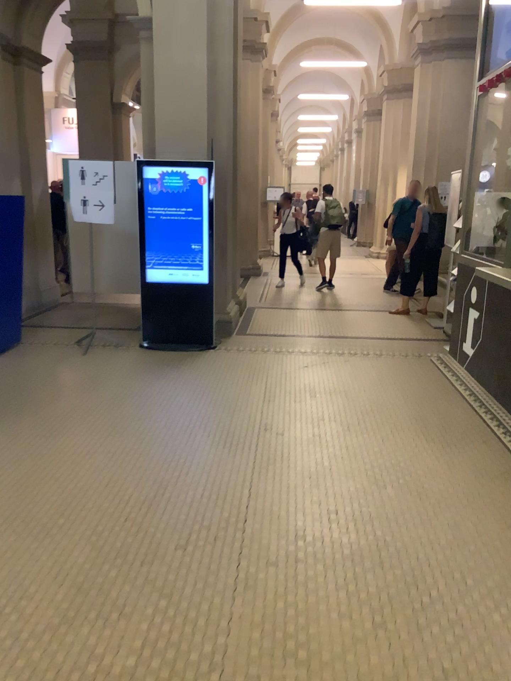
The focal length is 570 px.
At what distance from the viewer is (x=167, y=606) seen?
6.78ft

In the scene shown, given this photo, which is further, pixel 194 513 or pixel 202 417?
pixel 202 417

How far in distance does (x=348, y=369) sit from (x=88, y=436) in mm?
2220

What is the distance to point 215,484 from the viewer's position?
295cm

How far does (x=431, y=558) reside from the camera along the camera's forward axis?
2.38 m

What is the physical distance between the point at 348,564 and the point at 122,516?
1.05 m

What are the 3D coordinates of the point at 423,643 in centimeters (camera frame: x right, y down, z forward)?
(57, 105, 191)

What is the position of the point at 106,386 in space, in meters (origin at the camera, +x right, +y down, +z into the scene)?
(-1.13, 0.40, 4.34)

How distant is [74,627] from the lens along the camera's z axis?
1.96m

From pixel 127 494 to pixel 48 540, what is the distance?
1.54 ft

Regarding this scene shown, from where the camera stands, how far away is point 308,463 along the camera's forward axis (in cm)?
320

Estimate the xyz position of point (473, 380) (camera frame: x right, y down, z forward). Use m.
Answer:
(1.72, 0.37, 4.46)

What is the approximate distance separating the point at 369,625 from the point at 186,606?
0.66 meters

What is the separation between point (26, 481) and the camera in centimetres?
294

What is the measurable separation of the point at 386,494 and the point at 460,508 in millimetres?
356

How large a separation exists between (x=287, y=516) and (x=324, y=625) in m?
0.71

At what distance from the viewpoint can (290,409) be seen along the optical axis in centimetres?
395

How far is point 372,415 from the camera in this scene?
3891 mm

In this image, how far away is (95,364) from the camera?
4.81m
